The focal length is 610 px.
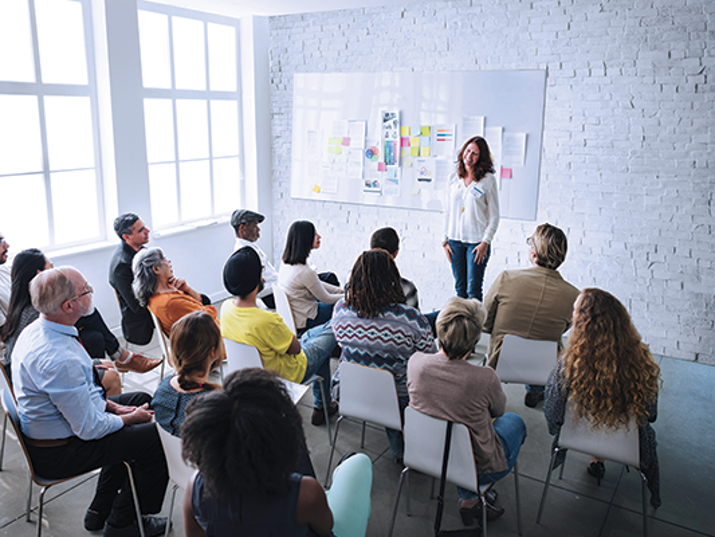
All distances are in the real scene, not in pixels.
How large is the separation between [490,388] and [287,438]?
3.66 ft

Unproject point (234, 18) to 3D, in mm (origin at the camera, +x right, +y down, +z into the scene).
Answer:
(-1321, -2676, 6475)

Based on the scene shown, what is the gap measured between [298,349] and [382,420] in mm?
602

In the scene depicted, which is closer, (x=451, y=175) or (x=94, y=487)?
(x=94, y=487)

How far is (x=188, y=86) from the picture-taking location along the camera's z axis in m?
6.08

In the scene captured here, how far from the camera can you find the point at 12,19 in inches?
174

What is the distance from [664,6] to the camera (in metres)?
4.68

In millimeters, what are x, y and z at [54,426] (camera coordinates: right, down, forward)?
(-1226, 638, 2419)

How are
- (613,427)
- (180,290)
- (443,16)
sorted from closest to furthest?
(613,427) → (180,290) → (443,16)

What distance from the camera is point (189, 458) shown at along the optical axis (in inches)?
63.1

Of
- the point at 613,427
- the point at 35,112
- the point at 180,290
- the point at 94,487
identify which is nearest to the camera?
the point at 613,427

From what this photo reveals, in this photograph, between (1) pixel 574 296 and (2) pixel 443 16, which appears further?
(2) pixel 443 16

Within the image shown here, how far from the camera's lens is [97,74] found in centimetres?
502

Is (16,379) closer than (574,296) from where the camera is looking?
Yes

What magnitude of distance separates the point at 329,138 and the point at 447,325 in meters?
4.35

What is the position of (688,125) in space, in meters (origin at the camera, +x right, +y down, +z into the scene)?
(2.52, -1.09, 4.76)

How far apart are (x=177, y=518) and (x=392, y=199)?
4000 millimetres

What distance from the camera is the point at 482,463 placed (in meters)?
2.53

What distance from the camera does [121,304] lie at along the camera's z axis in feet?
13.3

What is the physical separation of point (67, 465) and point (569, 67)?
4.66 metres

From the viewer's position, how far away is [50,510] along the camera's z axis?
2.91 meters

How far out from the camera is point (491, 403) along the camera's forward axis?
2.48 metres

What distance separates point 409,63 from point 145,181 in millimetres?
2718
